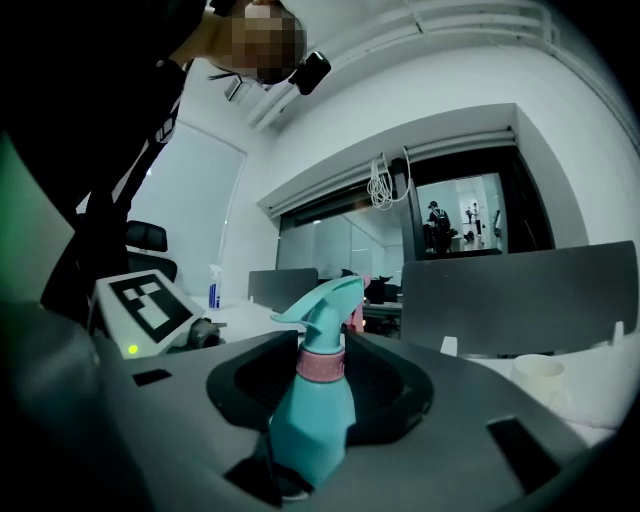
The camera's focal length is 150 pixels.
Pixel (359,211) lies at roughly 131.6 centimeters from the camera.
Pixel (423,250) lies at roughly 74.3 centimeters from the camera.
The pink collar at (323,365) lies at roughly 8.5 centimeters from the camera.
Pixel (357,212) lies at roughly 133.3 centimeters from the camera.
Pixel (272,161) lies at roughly 152.3 centimeters from the camera.
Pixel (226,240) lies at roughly 129.5 centimeters from the camera.
